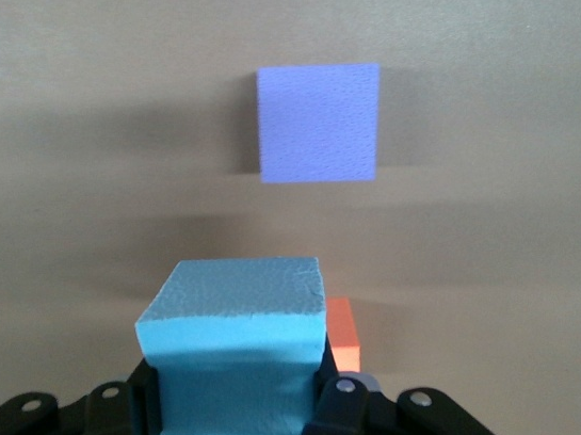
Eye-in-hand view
In the image, the orange block seen at (342, 333) is, relative to the blue block seen at (232, 328), on the right.
Looking at the image, the purple block seen at (318, 110) is positioned relative to the blue block seen at (232, 328) in this vertical direction: up.
The vertical direction in the picture that takes the purple block seen at (318, 110) to the orange block seen at (342, 333) is down.
the depth move for the blue block seen at (232, 328) to reach the orange block seen at (342, 333), relative to the camera, is farther
the depth move for the blue block seen at (232, 328) to reach the purple block seen at (318, 110), relative to the camera, is farther
